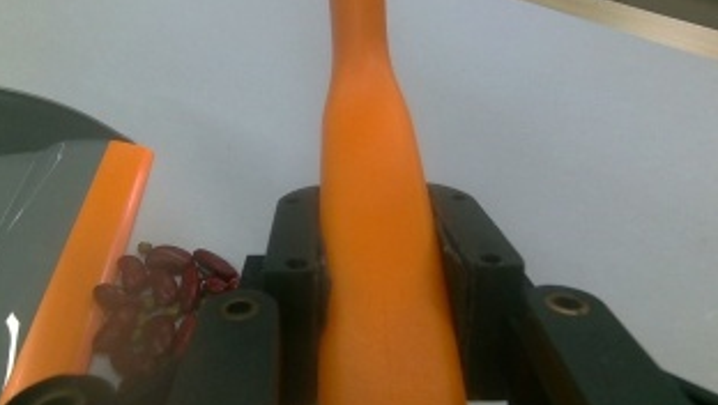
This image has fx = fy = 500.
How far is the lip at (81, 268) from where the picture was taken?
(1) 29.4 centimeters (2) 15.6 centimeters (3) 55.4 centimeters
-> 2
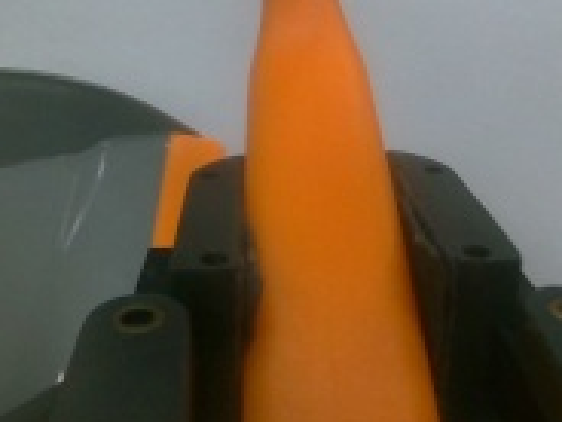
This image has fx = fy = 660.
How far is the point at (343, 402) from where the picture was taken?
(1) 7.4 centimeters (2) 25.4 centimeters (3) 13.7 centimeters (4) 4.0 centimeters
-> 1
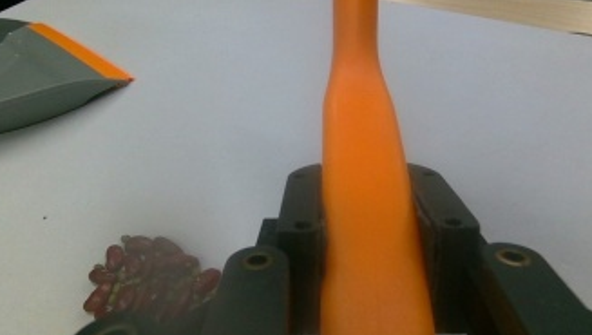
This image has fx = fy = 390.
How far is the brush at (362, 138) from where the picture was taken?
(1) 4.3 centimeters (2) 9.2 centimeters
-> 2
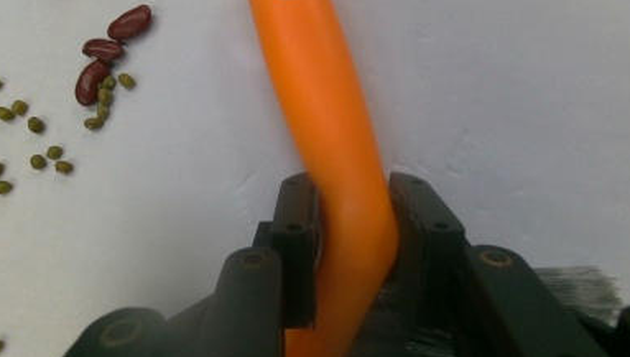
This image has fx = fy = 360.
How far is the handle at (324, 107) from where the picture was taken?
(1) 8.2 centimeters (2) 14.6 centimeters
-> 1
